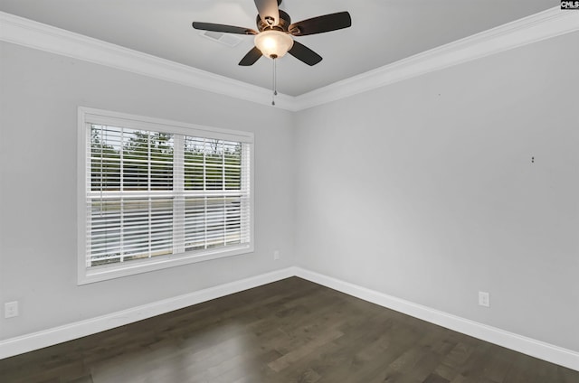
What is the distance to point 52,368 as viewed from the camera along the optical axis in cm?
225

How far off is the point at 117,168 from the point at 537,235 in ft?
13.0

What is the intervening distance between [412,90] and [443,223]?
150cm

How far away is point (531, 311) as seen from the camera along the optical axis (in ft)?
8.10

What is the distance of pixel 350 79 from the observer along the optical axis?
3.73 meters

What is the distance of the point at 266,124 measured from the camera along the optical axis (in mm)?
4266

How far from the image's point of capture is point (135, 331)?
2836 millimetres

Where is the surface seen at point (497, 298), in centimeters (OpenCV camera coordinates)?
(190, 98, 264)

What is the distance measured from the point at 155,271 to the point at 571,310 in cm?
386

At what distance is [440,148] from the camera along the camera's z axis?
119 inches

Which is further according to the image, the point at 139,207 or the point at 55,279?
the point at 139,207

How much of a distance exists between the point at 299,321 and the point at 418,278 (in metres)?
1.39

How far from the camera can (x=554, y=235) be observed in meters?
2.37

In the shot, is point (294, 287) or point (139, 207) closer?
point (139, 207)

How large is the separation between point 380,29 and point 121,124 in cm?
269

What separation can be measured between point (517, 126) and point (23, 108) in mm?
4315

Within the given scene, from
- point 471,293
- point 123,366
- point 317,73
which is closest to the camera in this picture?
point 123,366

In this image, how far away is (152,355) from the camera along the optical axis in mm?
2443

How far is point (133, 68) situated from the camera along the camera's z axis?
304 cm

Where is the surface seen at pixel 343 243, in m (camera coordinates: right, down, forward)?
(0.74, 0.72, 3.96)

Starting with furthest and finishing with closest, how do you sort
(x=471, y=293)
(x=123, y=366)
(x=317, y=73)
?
(x=317, y=73) > (x=471, y=293) > (x=123, y=366)

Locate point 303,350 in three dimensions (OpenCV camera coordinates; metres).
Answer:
(0.12, 1.41, 2.55)

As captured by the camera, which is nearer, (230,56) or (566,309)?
(566,309)
